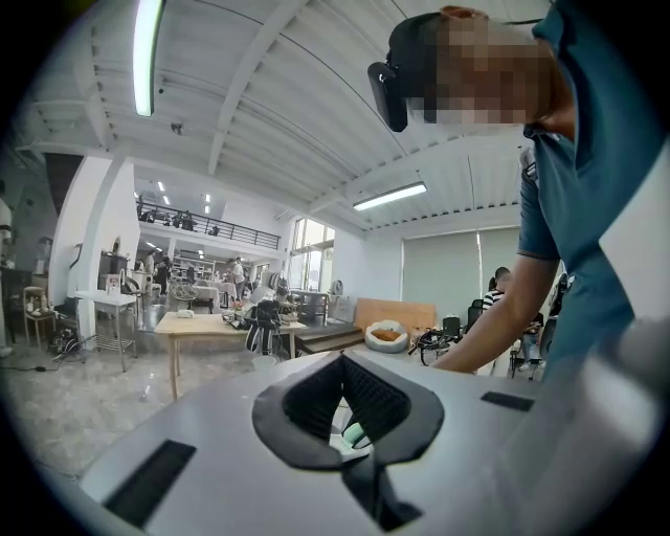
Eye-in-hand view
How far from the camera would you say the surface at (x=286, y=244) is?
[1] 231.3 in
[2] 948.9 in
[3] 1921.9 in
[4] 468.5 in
1

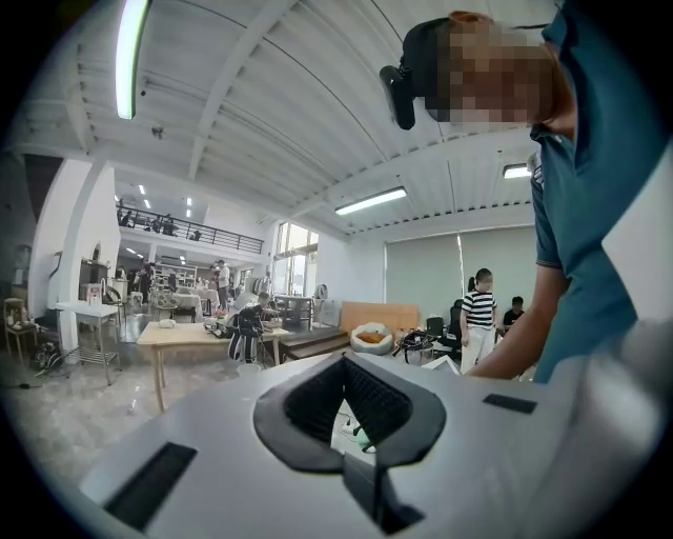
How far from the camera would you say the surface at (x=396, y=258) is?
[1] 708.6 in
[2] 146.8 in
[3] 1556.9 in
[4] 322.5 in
2

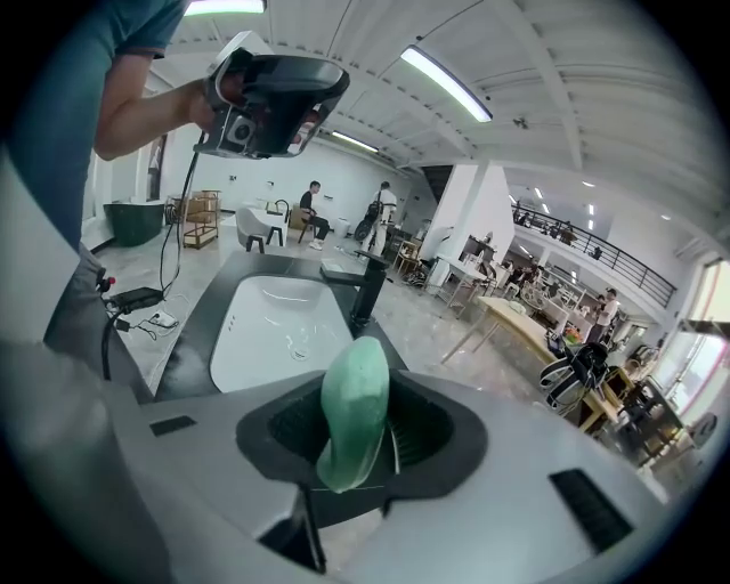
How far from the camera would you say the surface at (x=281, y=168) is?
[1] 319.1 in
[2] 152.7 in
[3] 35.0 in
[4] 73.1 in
2

